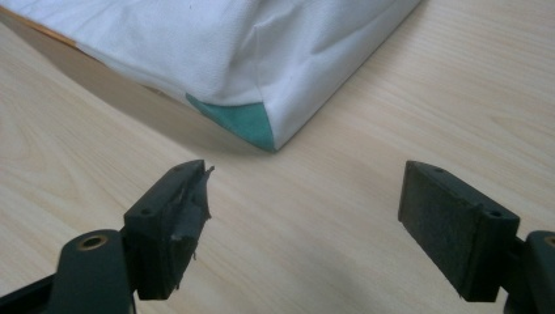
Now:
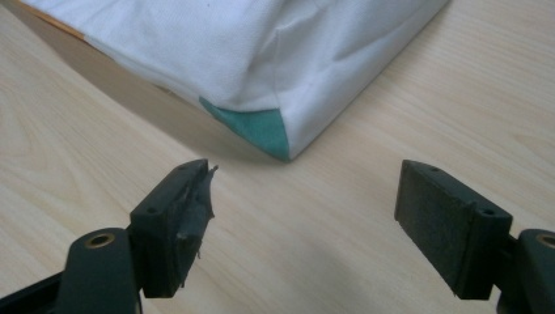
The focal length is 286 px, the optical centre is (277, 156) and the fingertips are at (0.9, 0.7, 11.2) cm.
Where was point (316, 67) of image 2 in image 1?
[296, 61]
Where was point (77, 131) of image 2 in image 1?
[74, 134]
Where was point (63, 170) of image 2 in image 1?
[61, 170]
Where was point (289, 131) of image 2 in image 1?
[274, 123]
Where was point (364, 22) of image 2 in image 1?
[339, 16]
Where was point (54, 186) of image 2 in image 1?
[53, 185]
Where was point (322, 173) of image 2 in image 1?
[309, 162]
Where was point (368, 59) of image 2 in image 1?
[346, 51]
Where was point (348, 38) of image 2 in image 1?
[325, 32]
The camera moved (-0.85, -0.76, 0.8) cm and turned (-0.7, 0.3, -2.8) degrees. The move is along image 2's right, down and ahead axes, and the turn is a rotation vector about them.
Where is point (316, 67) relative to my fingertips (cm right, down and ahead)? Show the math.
In image 1: (296, 61)
Lens distortion: small
Corrected for the turn = (296, 61) rotated by (0.7, -0.3, 2.8) degrees = (299, 58)
Shift in x = 299 - 316 = -17 px
Pixels from centre = 299 - 277 = 22 px
Depth = (focal length * move right - pixels from centre * move ahead) / shift = (286 * (-0.85) - 22 * 0.8) / (-17) = (-243.1 - 17.6) / (-17) = -260.7 / (-17) = 15.3 cm
Right of the camera = (x - centre x) * depth / focal length = (316 - 277) * 15.3 / 286 = 2.1 cm
Down from the camera = (y - centre y) * depth / focal length = (67 - 156) * 15.3 / 286 = -4.8 cm
From the fingertips = (right, down, depth) - fingertips = (2.1, -4.8, 15.3) - (0.9, 0.7, 11.2) = (1.2, -5.5, 4.1) cm
Is that point where the fingertips would close? no
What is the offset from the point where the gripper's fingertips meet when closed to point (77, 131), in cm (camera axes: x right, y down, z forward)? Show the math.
In image 1: (74, 134)
Lens distortion: small
Corrected for the turn = (74, 134) rotated by (0.7, -0.3, 2.8) degrees = (73, 120)
Shift in y = 120 - 131 = -11 px
Pixels from centre = 120 - 156 = -36 px
Depth = (focal length * move down - pixels from centre * move ahead) / shift = (286 * (-0.76) - (-36) * 0.8) / (-11) = (-217.36 - (-28.8)) / (-11) = -188.56 / (-11) = 17.1 cm
Right of the camera = (x - centre x) * depth / focal length = (77 - 277) * 17.1 / 286 = -12.0 cm
Down from the camera = (y - centre y) * depth / focal length = (131 - 156) * 17.1 / 286 = -1.5 cm
From the fingertips = (right, down, depth) - fingertips = (-12.0, -1.5, 17.1) - (0.9, 0.7, 11.2) = (-12.9, -2.2, 5.9) cm
Is that point where the fingertips would close? no
